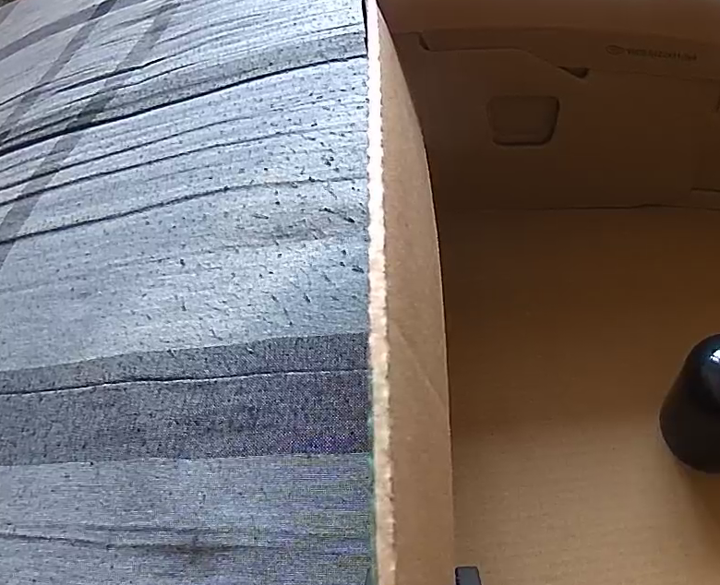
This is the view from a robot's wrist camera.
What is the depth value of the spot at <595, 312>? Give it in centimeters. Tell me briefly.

From the viewpoint of this photo, the spot at <595, 312> is 21.7 cm away.

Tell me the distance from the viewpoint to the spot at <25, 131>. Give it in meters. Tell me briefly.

From the viewpoint of this photo, the spot at <25, 131> is 0.449 m away.

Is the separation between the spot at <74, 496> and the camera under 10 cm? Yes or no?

no

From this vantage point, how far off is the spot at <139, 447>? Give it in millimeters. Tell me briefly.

Measured from the camera, the spot at <139, 447> is 212 mm away.

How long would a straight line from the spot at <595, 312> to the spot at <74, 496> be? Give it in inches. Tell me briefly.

Between the spot at <595, 312> and the spot at <74, 496>, the distance is 8.9 in.

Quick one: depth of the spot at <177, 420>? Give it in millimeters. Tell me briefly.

The z-distance from the camera to the spot at <177, 420> is 218 mm.

